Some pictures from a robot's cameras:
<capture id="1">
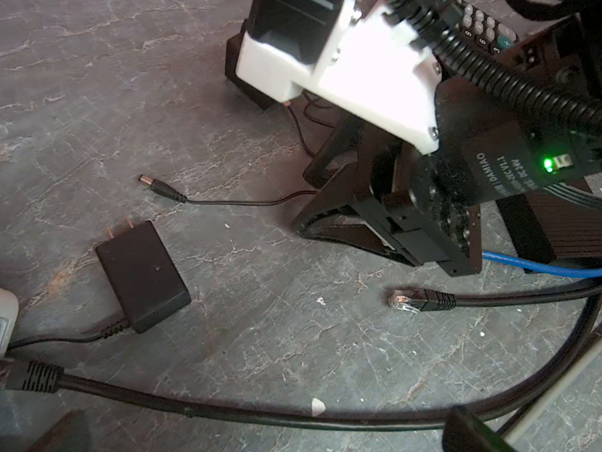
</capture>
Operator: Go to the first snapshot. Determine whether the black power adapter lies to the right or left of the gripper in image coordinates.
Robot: Left.
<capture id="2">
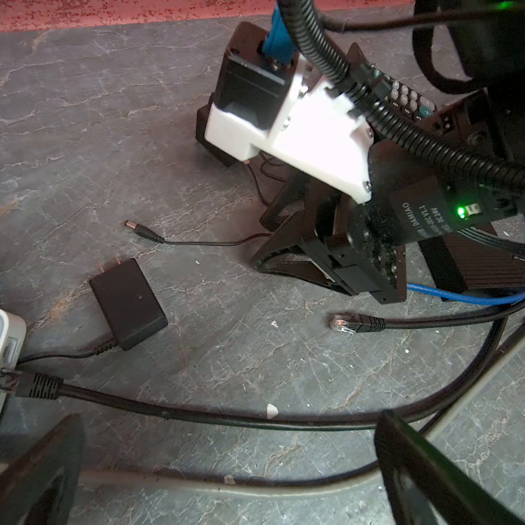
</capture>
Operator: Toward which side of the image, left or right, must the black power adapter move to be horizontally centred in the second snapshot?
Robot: Right.
